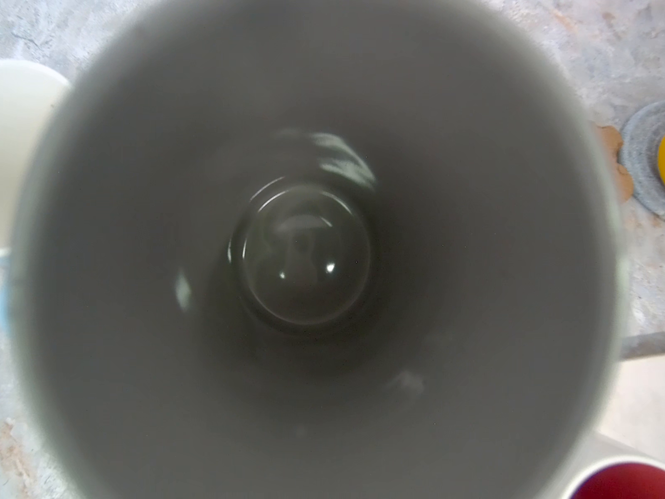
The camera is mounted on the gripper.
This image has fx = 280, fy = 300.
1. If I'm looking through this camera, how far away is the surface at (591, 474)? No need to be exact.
0.14 metres
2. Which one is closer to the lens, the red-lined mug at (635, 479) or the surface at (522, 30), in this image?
the red-lined mug at (635, 479)
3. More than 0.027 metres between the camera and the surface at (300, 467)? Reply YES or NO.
YES
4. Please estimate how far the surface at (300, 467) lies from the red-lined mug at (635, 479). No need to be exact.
0.18 metres
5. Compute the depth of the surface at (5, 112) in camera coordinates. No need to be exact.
0.13 metres
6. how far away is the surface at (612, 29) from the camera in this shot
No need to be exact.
0.28 metres
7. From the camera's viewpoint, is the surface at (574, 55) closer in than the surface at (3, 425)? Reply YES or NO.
NO
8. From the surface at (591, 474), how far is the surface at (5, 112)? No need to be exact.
0.33 metres
